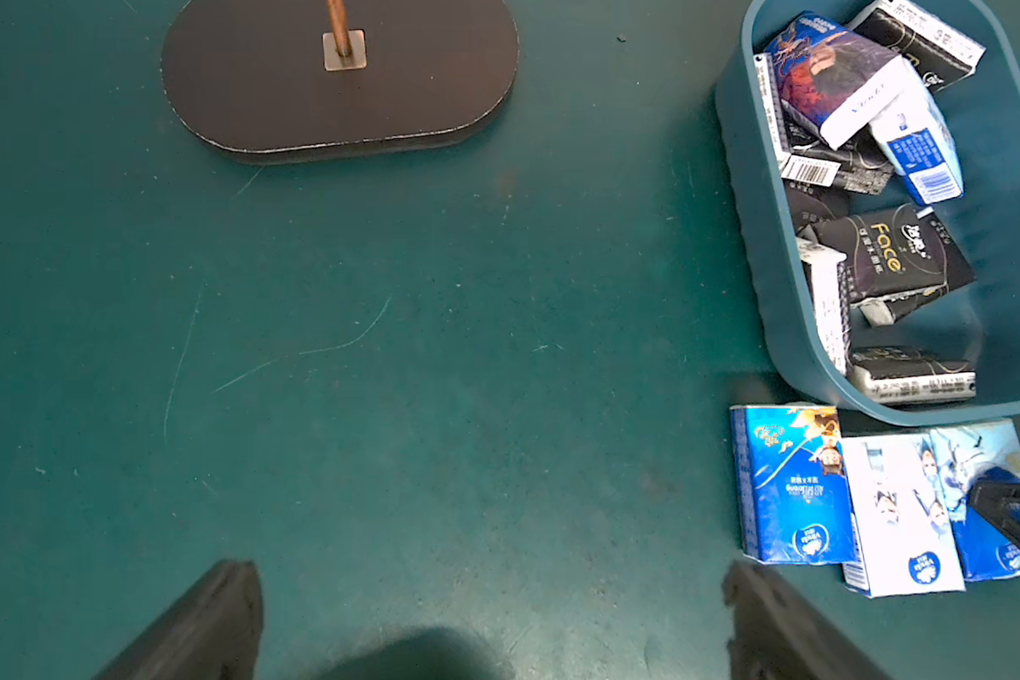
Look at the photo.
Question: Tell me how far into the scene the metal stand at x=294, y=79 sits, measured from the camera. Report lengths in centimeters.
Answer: 34.6 centimeters

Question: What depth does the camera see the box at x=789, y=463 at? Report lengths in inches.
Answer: 11.8 inches

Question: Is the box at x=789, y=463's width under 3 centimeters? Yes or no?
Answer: no

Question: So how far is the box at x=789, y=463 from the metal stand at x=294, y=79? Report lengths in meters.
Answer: 0.345 meters

